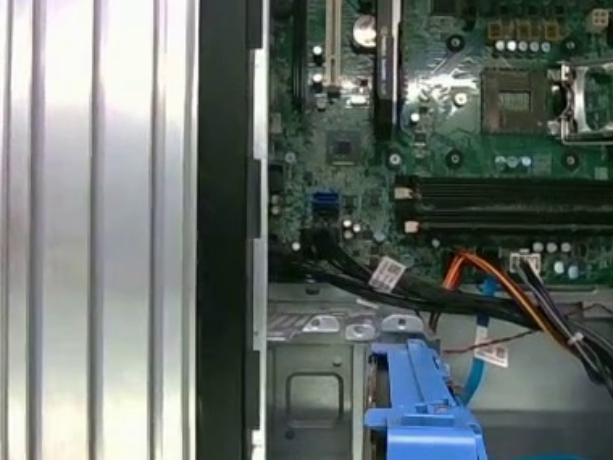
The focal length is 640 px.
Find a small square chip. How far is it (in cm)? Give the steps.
Pixel: (517, 107)
Edge pixels: (481, 101), (547, 101)
Apparent size = 547 - 481 = 66 px
Real size: about 4.3 cm
Distance = focal length * real size / apparent size = 640 * 4.3 / 66 = 41.7 cm
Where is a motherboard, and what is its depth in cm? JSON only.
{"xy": [426, 29], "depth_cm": 41.0}
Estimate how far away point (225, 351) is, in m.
0.25
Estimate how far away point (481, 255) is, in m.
0.40
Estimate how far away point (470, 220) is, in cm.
40.0
